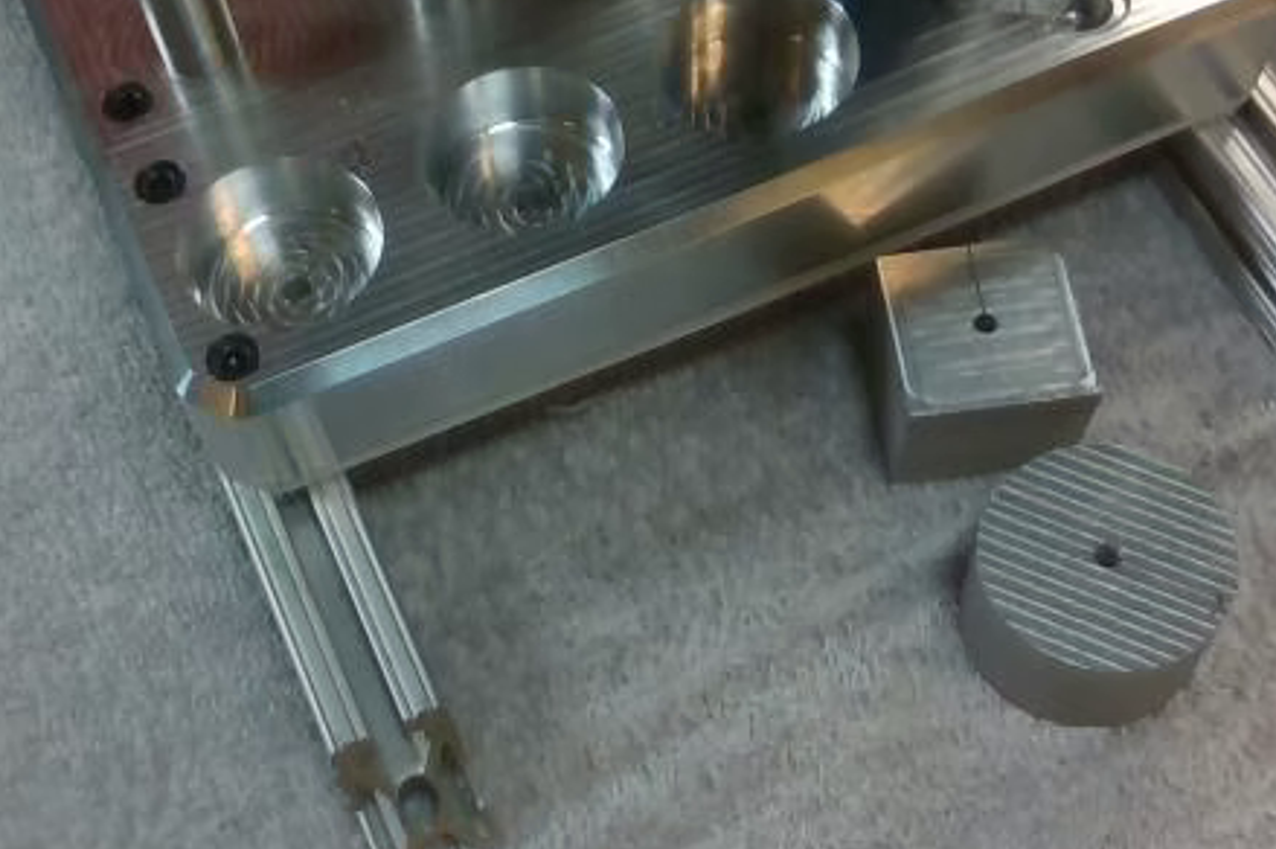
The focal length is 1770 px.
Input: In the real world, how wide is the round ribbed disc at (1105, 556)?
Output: 4.8 centimeters
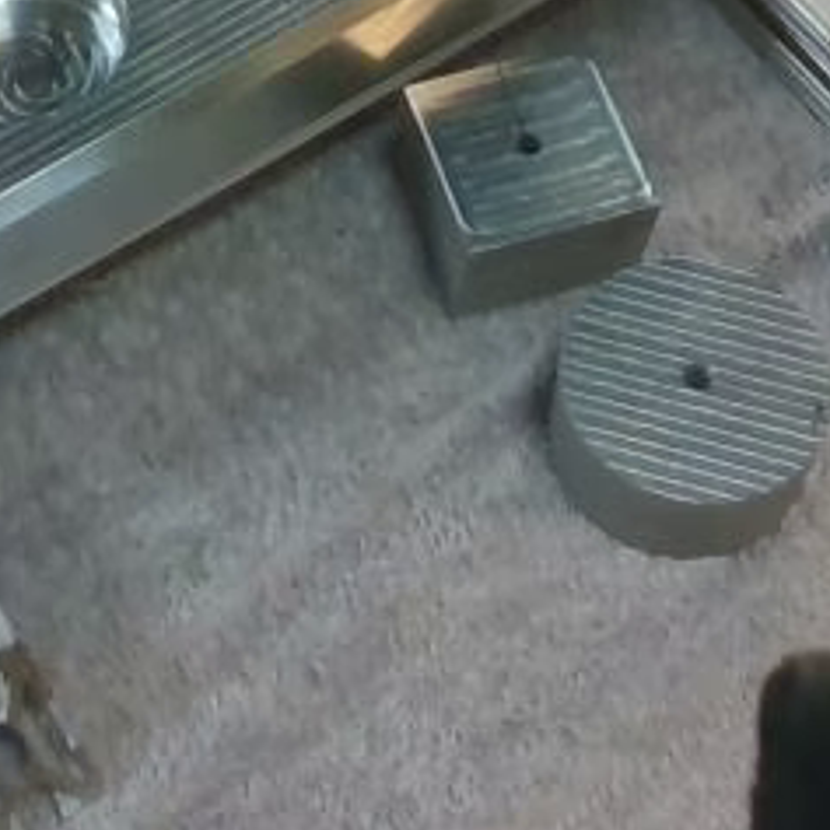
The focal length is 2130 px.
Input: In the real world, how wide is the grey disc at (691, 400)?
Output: 4.7 centimeters
